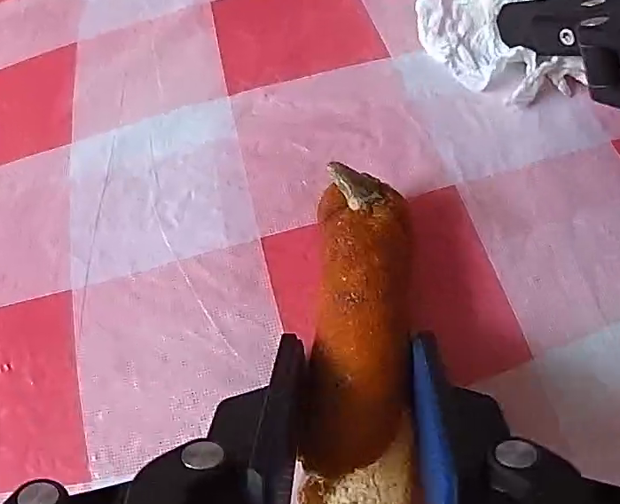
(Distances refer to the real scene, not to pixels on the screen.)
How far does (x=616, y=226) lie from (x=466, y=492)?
0.098m

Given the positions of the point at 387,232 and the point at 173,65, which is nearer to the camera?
the point at 387,232

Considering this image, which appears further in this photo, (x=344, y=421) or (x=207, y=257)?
(x=207, y=257)

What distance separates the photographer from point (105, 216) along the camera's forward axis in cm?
15.3

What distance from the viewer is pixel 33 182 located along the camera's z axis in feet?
0.533

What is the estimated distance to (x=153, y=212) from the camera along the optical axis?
0.501 ft

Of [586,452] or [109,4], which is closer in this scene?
[586,452]

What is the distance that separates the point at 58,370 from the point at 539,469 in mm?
117

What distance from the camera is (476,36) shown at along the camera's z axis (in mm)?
161

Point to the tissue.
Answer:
(464,35)

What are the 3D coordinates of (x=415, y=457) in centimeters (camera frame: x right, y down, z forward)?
(2.1, 4.2, 10.5)

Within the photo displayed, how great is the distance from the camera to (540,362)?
12.2cm

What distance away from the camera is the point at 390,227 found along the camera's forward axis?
127 millimetres

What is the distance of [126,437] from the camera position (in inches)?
4.83

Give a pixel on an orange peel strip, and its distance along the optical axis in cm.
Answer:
(356, 310), 11.6 cm

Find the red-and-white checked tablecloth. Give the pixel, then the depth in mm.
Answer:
(142, 204), 154 mm

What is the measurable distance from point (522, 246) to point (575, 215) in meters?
0.020

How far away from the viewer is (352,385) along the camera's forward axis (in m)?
0.109

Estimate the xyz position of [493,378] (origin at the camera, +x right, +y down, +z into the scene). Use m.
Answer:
(0.043, 0.030, 0.122)

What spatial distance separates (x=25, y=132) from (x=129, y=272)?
2.99 inches
